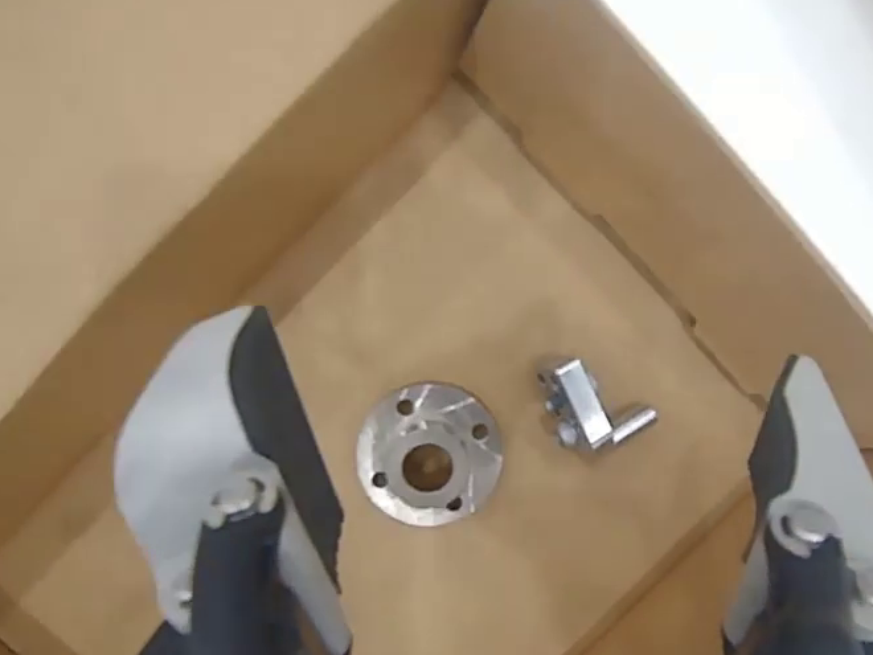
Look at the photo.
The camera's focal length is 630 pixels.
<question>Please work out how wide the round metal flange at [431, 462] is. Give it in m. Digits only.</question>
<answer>0.056</answer>
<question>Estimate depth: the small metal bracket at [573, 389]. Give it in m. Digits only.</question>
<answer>0.242</answer>
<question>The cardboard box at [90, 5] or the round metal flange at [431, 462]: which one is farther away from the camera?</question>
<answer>round metal flange</answer>
